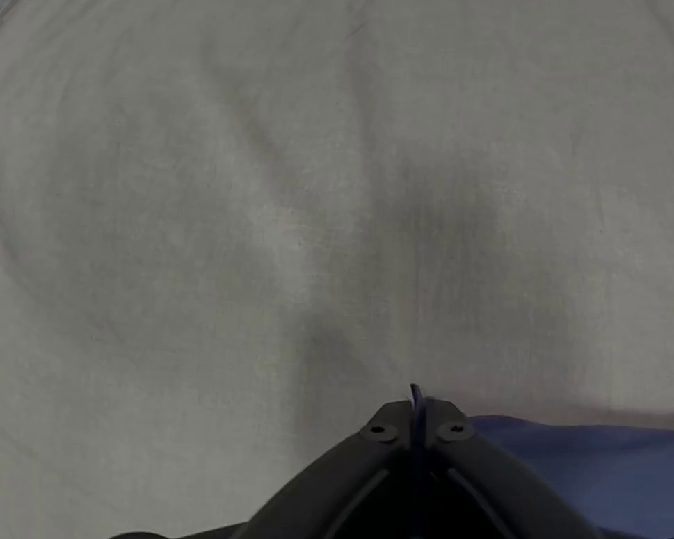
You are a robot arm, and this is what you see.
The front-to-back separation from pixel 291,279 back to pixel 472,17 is 7.0 centimeters.
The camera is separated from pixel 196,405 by 15.1 centimeters.
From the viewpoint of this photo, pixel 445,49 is 22.0 centimeters away.
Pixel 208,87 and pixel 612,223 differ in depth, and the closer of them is pixel 612,223.
